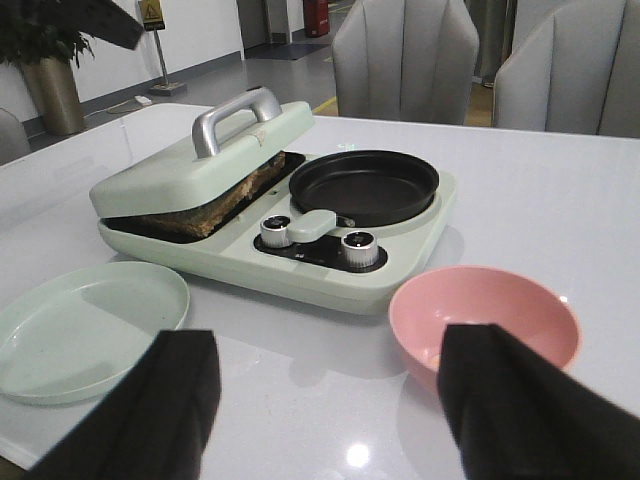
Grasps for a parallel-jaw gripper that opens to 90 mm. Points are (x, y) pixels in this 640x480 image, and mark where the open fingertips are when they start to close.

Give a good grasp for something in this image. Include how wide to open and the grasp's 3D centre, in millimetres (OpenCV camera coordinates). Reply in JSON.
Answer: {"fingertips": [[294, 243], [335, 250]], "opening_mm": 40, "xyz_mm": [-2, 17, 443]}

